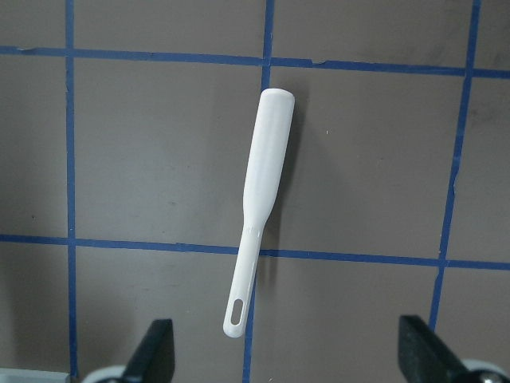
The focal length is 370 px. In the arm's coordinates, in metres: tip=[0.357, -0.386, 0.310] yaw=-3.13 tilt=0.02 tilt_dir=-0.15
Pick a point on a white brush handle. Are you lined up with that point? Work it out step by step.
White brush handle: at (273, 120)
Going straight down, the gripper lands at: (272, 214)
Offset right in the picture ~ 0.001 m
Offset up in the picture ~ 0.114 m
Picture right, in the arm's axes = (cos(yaw), sin(yaw)) = (cos(-3.13), sin(-3.13)) = (-1.000, -0.012)
Picture up, in the arm's axes = (-sin(yaw), cos(yaw)) = (0.012, -1.000)
Move = offset right * picture right + offset up * picture up = 0.001 * (-1.000, -0.012) + 0.114 * (0.012, -1.000) = (0.000, -0.114) m
Target = tip + move = (0.357, -0.386) + (0.000, -0.114) = (0.357, -0.500) m
Length of the move = sqrt(0.000**2 + (-0.114)**2) = 0.114 m
Lined up (within 0.02 m)? 0.114 >= 0.02, so no
